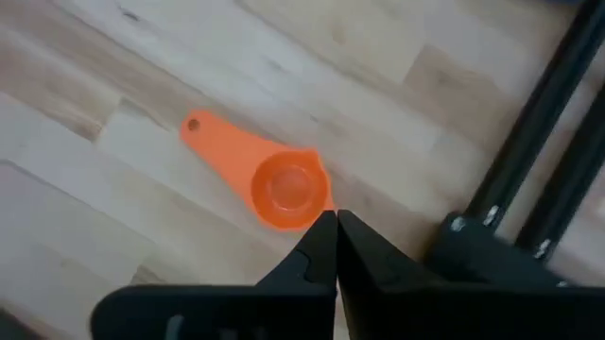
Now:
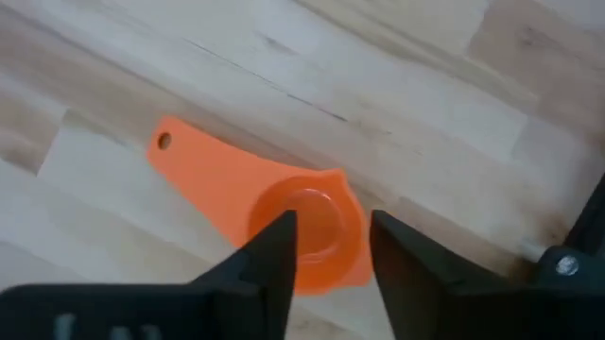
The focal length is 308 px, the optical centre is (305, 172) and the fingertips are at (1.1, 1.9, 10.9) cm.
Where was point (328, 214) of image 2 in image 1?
[305, 181]
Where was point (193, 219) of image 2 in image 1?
[209, 183]
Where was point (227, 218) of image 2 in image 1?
[237, 179]
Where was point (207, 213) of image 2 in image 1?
[224, 176]
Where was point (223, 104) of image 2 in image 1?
[235, 102]
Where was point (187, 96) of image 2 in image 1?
[210, 95]
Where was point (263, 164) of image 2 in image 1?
[263, 143]
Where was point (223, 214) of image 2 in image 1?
[235, 177]
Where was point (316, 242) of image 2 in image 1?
[295, 201]
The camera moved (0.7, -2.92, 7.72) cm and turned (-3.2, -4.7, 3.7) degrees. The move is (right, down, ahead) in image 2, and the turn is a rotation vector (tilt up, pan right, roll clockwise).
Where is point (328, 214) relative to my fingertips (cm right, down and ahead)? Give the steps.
Same point in image 1: (305, 181)
Lens distortion: small
Without the rotation = (305, 181) rotated by (3.2, 4.7, -3.7) degrees = (330, 163)
Parallax in y = 163 − 214 = -51 px
Pixels from centre = 163 − 172 = -9 px
Depth = (focal length × move down − pixels from centre × move ahead) / parallax = (308 × (-2.92) − (-9) × 7.72) / (-51) = (-899.36 − (-69.48)) / (-51) = -829.88 / (-51) = 16.3 cm
Right of the camera = (x − centre x) × depth / focal length = (328 − 305) × 16.3 / 308 = 1.2 cm
Down from the camera = (y − centre y) × depth / focal length = (214 − 172) × 16.3 / 308 = 2.2 cm
Offset = (right, down, depth) − fingertips = (1.2, 2.2, 16.3) − (1.1, 1.9, 10.9) = (0.1, 0.3, 5.4) cm
Between the fingers? no
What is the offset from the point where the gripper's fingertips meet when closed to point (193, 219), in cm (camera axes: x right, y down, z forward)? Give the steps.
Same point in image 1: (209, 183)
Lens distortion: small
Without the rotation = (209, 183) rotated by (3.2, 4.7, -3.7) degrees = (236, 171)
Parallax in y = 171 − 219 = -48 px
Pixels from centre = 171 − 172 = -1 px
Depth = (focal length × move down − pixels from centre × move ahead) / parallax = (308 × (-2.92) − (-1) × 7.72) / (-48) = (-899.36 − (-7.72)) / (-48) = -891.64 / (-48) = 18.6 cm
Right of the camera = (x − centre x) × depth / focal length = (193 − 305) × 18.6 / 308 = -6.8 cm
Down from the camera = (y − centre y) × depth / focal length = (219 − 172) × 18.6 / 308 = 2.8 cm
Offset = (right, down, depth) − fingertips = (-6.8, 2.8, 18.6) − (1.1, 1.9, 10.9) = (-7.9, 0.9, 7.7) cm
Between the fingers? no
